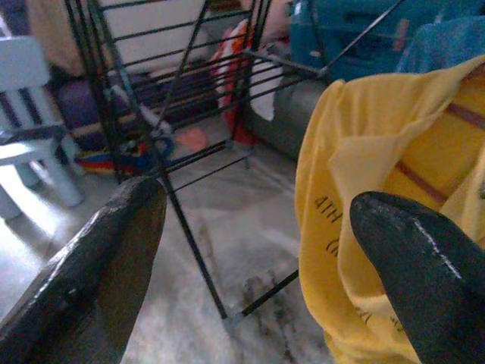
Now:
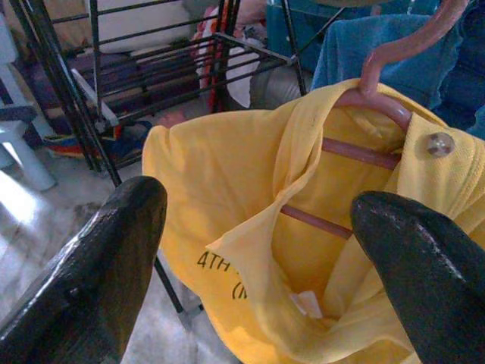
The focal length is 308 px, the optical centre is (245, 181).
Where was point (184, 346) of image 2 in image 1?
[230, 355]
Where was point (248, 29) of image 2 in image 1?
[269, 47]
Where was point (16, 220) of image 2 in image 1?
[47, 236]
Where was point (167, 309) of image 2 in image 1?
[210, 316]
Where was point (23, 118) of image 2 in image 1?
[56, 136]
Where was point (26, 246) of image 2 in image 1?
hidden
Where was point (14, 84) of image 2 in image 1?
[45, 104]
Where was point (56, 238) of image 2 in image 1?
hidden
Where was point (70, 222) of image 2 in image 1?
hidden
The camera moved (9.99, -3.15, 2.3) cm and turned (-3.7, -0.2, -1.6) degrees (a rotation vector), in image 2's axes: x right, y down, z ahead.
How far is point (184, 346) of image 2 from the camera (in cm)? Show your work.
In image 1: (230, 355)
Lens distortion: small
Corrected for the turn = (230, 355) rotated by (3.7, 0.2, 1.6) degrees = (227, 329)
Disparity in x = 227 - 184 = 43 px
Pixels from centre = 227 - 245 = -18 px
Depth = (focal length * move right - pixels from centre * move ahead) / disparity = (308 * 9.99 - (-18) * 2.3) / 43 = (3076.92 - (-41.4)) / 43 = 3118.32 / 43 = 72.5 cm
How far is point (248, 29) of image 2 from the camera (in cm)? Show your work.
In image 1: (269, 47)
Lens distortion: small
Corrected for the turn = (269, 47) rotated by (3.7, 0.2, 1.6) degrees = (275, 23)
Disparity in x = 275 - 248 = 27 px
Pixels from centre = 275 - 245 = 30 px
Depth = (focal length * move right - pixels from centre * move ahead) / disparity = (308 * 9.99 - 30 * 2.3) / 27 = (3076.92 - 69) / 27 = 3007.92 / 27 = 111.4 cm
